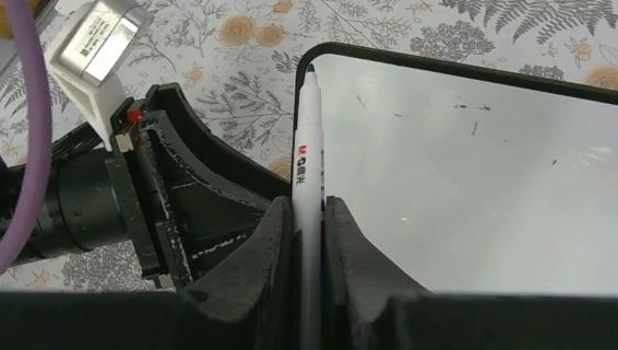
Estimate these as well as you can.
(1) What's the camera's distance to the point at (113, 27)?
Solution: 0.217 m.
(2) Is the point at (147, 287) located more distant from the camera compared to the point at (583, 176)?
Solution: Yes.
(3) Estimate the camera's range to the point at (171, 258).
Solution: 0.257 m.
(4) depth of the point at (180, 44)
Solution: 0.511 m.
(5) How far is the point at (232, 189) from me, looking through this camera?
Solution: 0.257 m.
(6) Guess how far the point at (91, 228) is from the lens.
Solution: 0.259 m.
